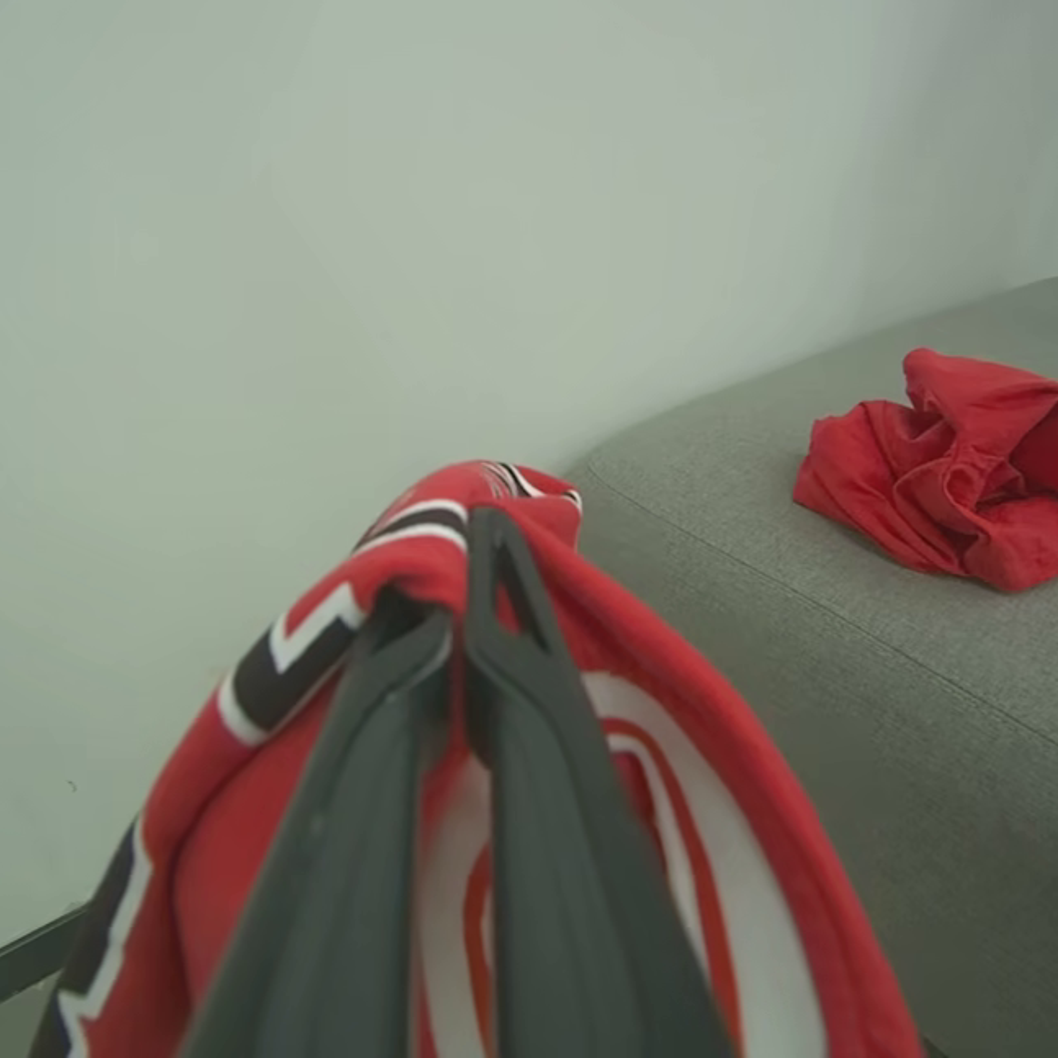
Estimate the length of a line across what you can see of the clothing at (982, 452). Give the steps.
Physical size ≈ 12.8 cm
Edge pixels: (917, 570), (1028, 371)
Size in pixels = √((1028 − 917)² + (570 − 371)²) = 228 px
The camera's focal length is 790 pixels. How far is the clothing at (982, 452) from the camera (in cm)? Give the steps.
Distance = focal length × physical size ÷ size in pixels = 790 × 12.8 ÷ 228 = 44.4 cm
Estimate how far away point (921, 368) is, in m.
0.499
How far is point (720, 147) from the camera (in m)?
0.669
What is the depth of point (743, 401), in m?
0.688
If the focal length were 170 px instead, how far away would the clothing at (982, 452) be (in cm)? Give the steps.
Distance = focal length × physical size ÷ size in pixels = 170 × 12.8 ÷ 228 = 9.5 cm
